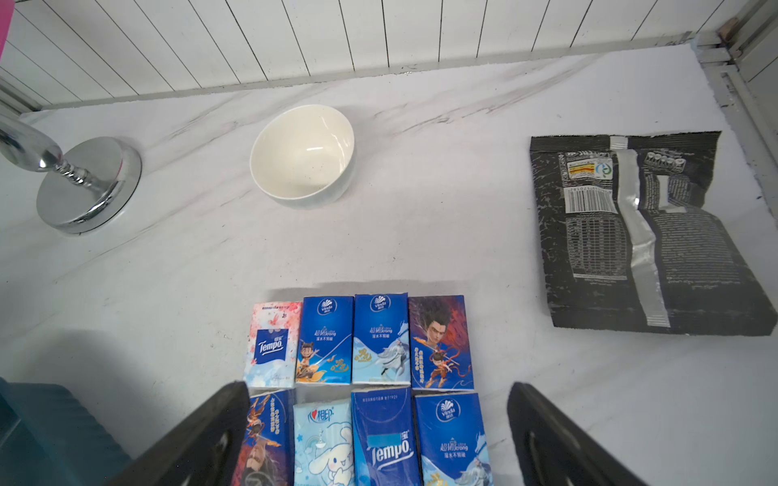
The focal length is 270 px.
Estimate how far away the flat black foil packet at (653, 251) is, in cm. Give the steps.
True span ≈ 20.0 cm
Opposite edges: (651, 136), (656, 332)
Span in the image = √((656 − 651)² + (332 − 136)²) = 196 px
Distance from the camera = focal length × true span / span in the image = 270 × 20.0 / 196 = 27.6 cm
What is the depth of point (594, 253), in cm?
26.5
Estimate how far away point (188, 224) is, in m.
0.363
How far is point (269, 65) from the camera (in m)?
0.452
